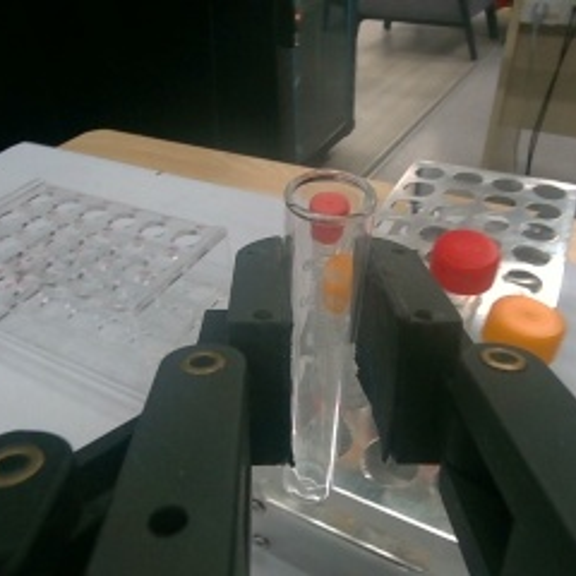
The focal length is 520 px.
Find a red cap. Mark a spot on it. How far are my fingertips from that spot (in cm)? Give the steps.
Where the fingertips would meet: at (326, 328), depth: about 11.2 cm
Red cap: at (464, 255), depth: about 15.9 cm
Forward = object depth - fingertip depth = 15.9 - 11.2 = 4.7 cm
Right of the fingertips: about 4.6 cm
Down from the fingertips: about -1.9 cm
Total distance = sqrt(forward^2 + right^2 + down^2) = sqrt(4.7^2 + 4.6^2 + (-1.9)^2) = 6.8 cm
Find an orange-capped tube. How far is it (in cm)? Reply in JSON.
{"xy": [524, 325], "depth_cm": 14.3}
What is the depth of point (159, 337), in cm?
29.0
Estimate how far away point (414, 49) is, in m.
3.36
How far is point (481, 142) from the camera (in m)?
2.19
